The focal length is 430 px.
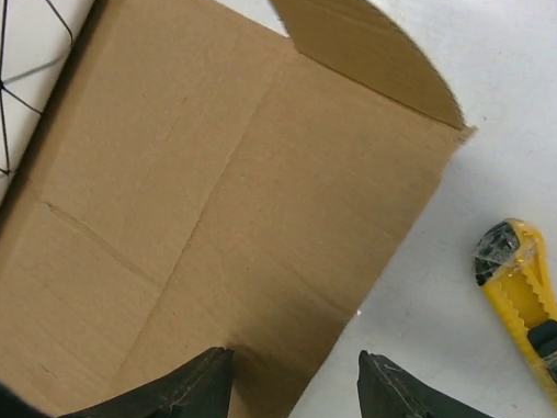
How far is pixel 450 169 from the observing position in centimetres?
18.5

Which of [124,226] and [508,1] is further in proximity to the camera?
[124,226]

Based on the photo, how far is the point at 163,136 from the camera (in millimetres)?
196

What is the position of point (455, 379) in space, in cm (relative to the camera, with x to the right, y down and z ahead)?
(8.2, 7.9, 19.4)

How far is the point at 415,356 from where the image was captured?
0.197m

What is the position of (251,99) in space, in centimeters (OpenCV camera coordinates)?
(-1.1, -4.5, 18.0)

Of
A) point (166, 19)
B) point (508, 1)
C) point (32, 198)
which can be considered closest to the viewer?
point (508, 1)

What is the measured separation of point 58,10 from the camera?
0.609ft

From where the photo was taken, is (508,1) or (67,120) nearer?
(508,1)

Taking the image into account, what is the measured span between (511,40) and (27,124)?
21.5 centimetres

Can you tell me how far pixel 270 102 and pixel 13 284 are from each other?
0.165 m

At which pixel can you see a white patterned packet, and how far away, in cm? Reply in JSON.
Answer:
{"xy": [0, 99], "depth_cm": 18.7}

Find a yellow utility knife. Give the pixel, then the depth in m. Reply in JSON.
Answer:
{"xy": [532, 308], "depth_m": 0.174}

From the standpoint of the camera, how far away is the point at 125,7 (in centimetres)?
20.1

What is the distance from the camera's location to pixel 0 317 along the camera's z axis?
0.748 feet

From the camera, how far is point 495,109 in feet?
0.586

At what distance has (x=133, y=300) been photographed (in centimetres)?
20.1

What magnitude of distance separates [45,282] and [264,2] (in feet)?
0.565

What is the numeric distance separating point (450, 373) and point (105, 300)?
0.543ft
